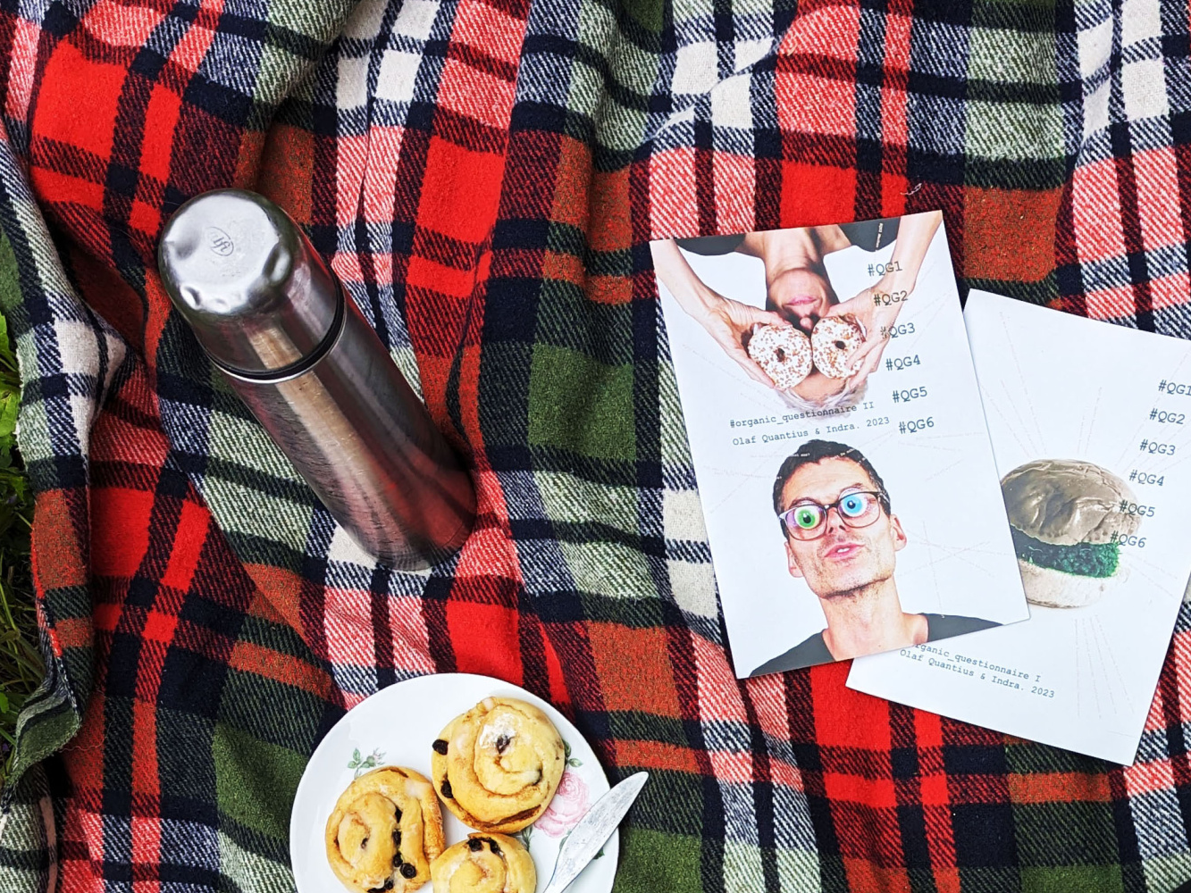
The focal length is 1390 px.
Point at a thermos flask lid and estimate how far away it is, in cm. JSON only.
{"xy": [247, 283], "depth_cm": 53.6}
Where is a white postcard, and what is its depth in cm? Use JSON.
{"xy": [1083, 523], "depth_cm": 71.4}
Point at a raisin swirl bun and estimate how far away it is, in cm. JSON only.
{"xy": [498, 764], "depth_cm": 66.6}
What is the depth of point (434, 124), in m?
0.75
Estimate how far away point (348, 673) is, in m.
0.74
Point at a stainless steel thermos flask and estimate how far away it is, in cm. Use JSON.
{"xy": [315, 375], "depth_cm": 58.1}
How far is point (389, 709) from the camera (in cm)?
70.3
